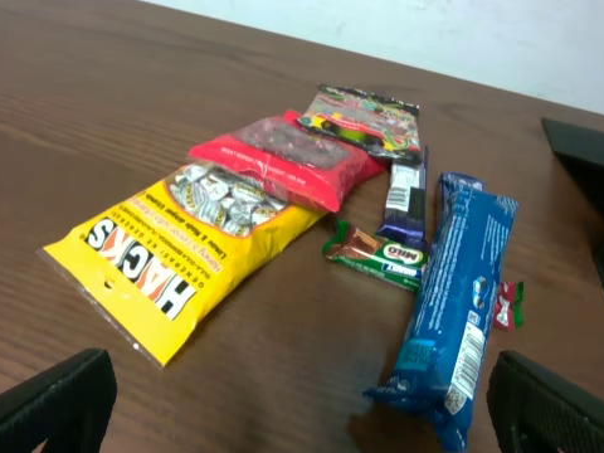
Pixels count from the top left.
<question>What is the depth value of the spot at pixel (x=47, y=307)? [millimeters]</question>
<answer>Maybe 241 mm.</answer>
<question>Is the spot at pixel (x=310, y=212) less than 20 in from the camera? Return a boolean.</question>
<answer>True</answer>
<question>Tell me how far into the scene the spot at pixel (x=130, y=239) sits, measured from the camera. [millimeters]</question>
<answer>The depth is 253 mm.</answer>
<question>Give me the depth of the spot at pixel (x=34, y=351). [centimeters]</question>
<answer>Its depth is about 22.2 cm.</answer>
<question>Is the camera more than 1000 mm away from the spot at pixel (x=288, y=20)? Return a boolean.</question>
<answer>False</answer>
